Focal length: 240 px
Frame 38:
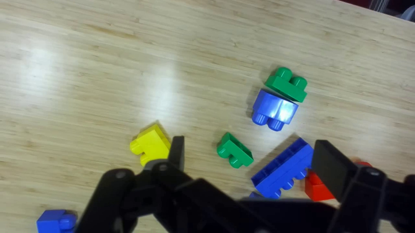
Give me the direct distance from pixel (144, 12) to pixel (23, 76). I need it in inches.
8.7 in
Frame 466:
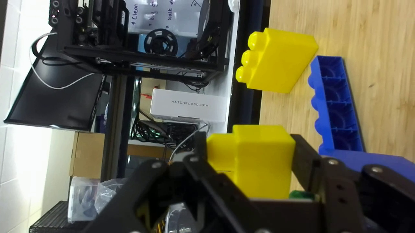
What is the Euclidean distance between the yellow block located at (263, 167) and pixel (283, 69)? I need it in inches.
10.4 in
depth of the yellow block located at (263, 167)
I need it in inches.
6.3 in
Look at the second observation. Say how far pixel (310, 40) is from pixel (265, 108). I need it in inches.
7.8 in
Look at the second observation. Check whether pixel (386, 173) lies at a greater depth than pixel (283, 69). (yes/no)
no
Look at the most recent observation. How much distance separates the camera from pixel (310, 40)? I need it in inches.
14.3 in
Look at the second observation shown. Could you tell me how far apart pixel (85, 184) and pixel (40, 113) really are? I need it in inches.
16.3 in
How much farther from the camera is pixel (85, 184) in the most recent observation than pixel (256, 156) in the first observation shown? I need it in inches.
29.8 in
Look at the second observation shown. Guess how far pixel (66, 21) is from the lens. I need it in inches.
25.8 in
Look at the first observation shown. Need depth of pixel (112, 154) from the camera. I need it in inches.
17.2 in
